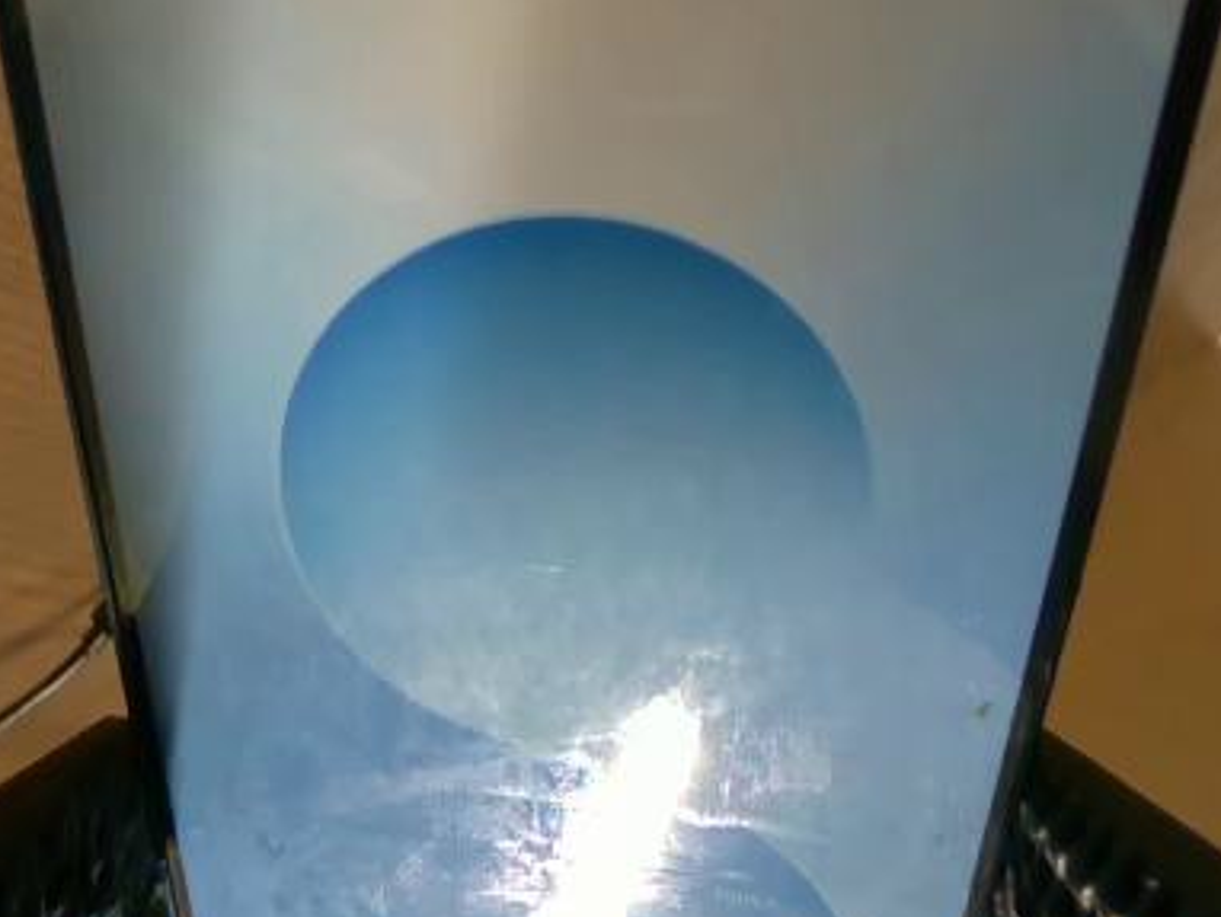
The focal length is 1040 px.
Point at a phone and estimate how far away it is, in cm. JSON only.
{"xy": [608, 167], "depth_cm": 6.9}
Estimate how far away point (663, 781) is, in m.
0.088
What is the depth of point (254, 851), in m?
0.093
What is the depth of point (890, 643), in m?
0.081
